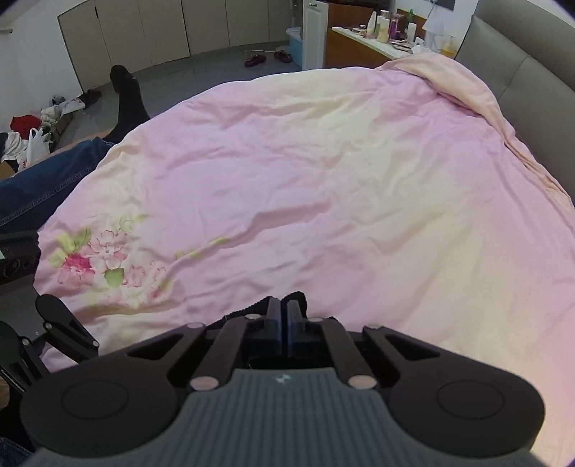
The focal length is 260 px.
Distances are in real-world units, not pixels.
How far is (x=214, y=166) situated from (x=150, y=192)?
0.12m

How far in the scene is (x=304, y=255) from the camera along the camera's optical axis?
334mm

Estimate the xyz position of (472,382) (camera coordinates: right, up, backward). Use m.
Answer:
(0.048, -0.035, -0.047)

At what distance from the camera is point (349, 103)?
0.52m

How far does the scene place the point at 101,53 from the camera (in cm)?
182.8

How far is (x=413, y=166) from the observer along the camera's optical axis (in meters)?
0.41

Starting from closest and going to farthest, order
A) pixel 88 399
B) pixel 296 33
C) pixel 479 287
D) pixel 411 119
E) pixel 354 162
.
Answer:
pixel 88 399
pixel 479 287
pixel 354 162
pixel 411 119
pixel 296 33

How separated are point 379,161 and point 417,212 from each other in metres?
0.12

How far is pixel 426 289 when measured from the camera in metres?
0.30

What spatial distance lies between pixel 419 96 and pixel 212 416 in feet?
2.38

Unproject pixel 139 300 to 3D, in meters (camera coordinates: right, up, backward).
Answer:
(-0.189, -0.078, -0.309)

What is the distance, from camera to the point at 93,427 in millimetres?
34

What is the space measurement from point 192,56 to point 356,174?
9.687ft

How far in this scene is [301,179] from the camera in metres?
0.40

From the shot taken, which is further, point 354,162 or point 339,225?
point 354,162

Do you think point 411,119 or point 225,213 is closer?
point 225,213

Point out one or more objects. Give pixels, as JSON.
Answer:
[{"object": "jeans-clad leg", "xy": [47, 172]}]

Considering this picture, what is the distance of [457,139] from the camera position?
1.473 ft
